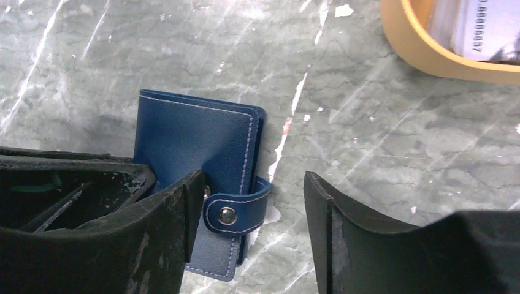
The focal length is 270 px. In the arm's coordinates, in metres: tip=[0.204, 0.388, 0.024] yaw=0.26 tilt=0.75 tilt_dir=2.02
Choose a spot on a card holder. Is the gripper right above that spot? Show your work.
Card holder: at (199, 133)
Going straight down, the gripper lands at: (254, 179)
Error right in the image ≈ -0.030 m
Error up in the image ≈ 0.026 m
Image right, in the arm's axes = (cos(yaw), sin(yaw)) = (cos(0.26), sin(0.26)) = (0.966, 0.257)
Image up, in the arm's axes = (-sin(yaw), cos(yaw)) = (-0.257, 0.966)
Move = error right · image right + error up · image up = -0.030 · (0.966, 0.257) + 0.026 · (-0.257, 0.966) = (-0.036, 0.017) m
New position = tip + move = (0.204, 0.388) + (-0.036, 0.017) = (0.168, 0.405) m
Length of the move = √((-0.036)² + 0.017²) = 0.040 m
Lined up (within 0.02 m)? 0.040 ≥ 0.02, so no
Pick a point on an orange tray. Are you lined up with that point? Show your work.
Orange tray: at (405, 13)
Going straight down, the gripper lands at: (254, 179)
Error right in the image ≈ 0.066 m
Error up in the image ≈ 0.074 m
Image right, in the arm's axes = (cos(yaw), sin(yaw)) = (cos(0.26), sin(0.26)) = (0.966, 0.257)
Image up, in the arm's axes = (-sin(yaw), cos(yaw)) = (-0.257, 0.966)
Move = error right · image right + error up · image up = 0.066 · (0.966, 0.257) + 0.074 · (-0.257, 0.966) = (0.045, 0.088) m
New position = tip + move = (0.204, 0.388) + (0.045, 0.088) = (0.249, 0.476) m
Length of the move = √(0.045² + 0.088²) = 0.099 m
Lined up (within 0.02 m)? 0.099 ≥ 0.02, so no
